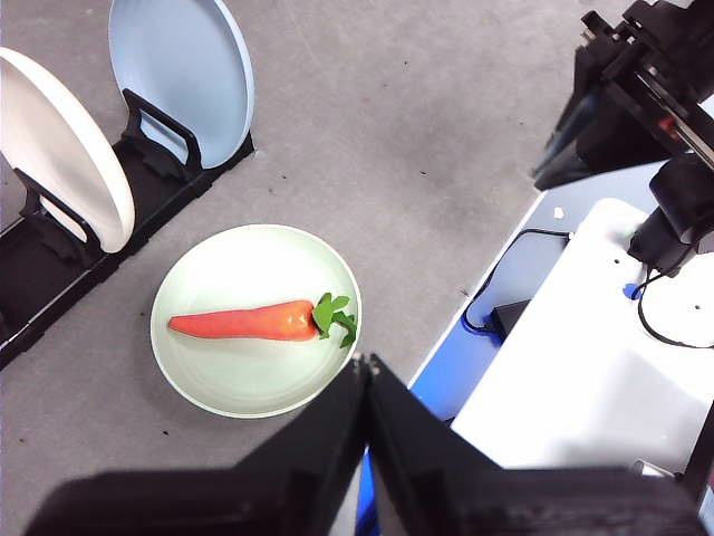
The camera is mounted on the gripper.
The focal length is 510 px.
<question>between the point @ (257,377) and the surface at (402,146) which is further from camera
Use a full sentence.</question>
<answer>Between the surface at (402,146) and the point @ (257,377), the one that lies farther from the camera is the surface at (402,146).</answer>
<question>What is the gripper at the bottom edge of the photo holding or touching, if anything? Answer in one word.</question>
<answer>Nothing</answer>
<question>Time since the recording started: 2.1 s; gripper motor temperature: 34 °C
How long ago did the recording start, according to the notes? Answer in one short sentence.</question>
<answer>The recording started 2.1 s ago.</answer>
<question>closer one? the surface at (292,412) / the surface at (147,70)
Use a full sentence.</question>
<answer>Of the surface at (292,412) and the surface at (147,70), nearest the camera position is the surface at (292,412).</answer>
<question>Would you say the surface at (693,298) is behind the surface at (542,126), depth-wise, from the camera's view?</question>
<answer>no</answer>
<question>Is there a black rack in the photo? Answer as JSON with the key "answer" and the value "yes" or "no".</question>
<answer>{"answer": "yes"}</answer>
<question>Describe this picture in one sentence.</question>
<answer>A toy-like orange carrot with green leaves lies on a pale round plate on a grey surface, with two more plates standing in a black rack and parts of robotic equipment around the edges.</answer>
